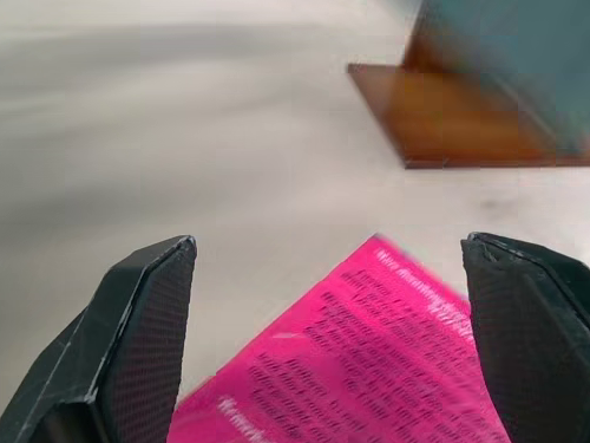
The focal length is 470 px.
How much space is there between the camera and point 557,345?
0.066m

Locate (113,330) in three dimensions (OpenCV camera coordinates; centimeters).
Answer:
(-2.5, 1.5, 6.4)

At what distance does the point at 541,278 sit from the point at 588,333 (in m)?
0.012

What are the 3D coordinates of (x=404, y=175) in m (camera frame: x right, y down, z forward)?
(0.077, -0.033, 0.327)

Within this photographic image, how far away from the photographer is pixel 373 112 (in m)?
0.375

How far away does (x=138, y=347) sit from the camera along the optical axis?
6.7cm

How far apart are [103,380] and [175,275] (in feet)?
0.101

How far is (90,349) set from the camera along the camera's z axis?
0.205 feet

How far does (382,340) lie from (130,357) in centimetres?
13.9

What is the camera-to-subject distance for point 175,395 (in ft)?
0.273

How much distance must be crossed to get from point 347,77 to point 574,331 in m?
0.377

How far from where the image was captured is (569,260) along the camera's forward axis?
0.076m

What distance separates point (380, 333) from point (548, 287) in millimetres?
124

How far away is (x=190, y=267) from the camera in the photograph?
0.325ft

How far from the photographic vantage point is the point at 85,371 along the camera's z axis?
0.060 meters

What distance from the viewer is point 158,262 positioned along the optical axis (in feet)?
0.271

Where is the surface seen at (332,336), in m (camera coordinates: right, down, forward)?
(0.015, 0.045, 0.187)
